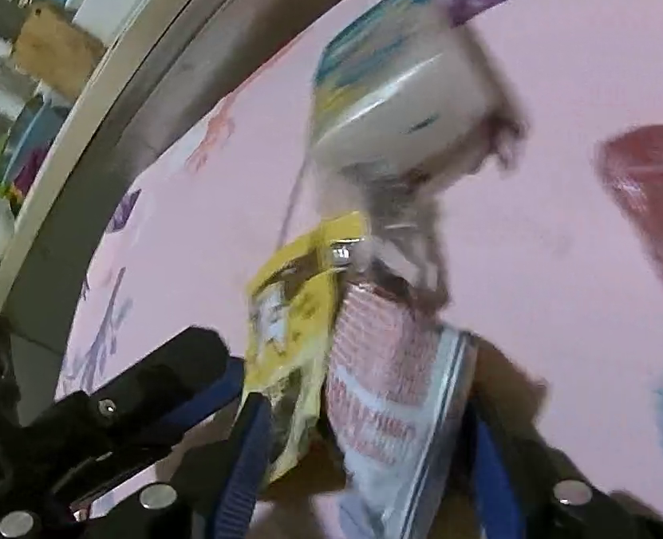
### Between the spot at pixel 541,108 and the spot at pixel 250,257, which is further from where the shot was taken?
The spot at pixel 250,257.

### Can you tell me which is farther away, the spot at pixel 450,411 or the spot at pixel 605,515?
The spot at pixel 450,411.

### please estimate depth for the spot at pixel 570,119
Roughly is fine.
5 in.

### What's the depth of the spot at pixel 384,57 in this frame? Roughly is fine.
7 in.

### For this image, determine the depth of the spot at pixel 13,478. Roughly is fine.
4 in.

